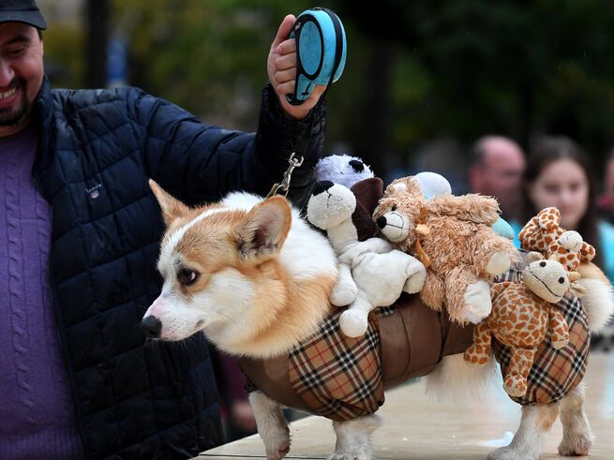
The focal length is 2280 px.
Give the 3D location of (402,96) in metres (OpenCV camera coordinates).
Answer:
(2.14, -3.01, 51.04)

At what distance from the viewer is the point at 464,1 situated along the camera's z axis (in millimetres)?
29401

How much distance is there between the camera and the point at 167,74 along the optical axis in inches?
1952

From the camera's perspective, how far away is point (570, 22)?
98.3 ft

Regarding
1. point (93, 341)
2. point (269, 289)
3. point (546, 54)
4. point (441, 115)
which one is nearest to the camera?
point (269, 289)

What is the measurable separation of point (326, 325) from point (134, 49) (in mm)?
43963

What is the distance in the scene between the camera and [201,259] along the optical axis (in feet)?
19.4

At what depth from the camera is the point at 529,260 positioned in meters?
6.39

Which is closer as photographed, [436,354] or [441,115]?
[436,354]

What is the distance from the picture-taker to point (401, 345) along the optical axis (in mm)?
6149

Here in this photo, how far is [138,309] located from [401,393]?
2535 millimetres

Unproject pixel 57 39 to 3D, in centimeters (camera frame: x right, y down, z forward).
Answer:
(-540, -412, 4934)

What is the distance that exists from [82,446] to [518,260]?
2.04 meters

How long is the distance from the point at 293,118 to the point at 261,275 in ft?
2.98

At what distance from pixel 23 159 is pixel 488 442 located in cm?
197

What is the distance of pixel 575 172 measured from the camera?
13.5 metres

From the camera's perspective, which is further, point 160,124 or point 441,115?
point 441,115

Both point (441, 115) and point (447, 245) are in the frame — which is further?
point (441, 115)

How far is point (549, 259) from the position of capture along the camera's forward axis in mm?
6276

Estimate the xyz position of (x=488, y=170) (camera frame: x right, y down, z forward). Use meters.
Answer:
(1.32, -0.43, 16.46)

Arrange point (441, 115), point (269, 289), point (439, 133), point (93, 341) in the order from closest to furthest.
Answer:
point (269, 289) < point (93, 341) < point (441, 115) < point (439, 133)

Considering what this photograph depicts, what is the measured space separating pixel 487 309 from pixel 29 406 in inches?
84.0

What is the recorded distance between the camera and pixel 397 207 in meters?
6.26
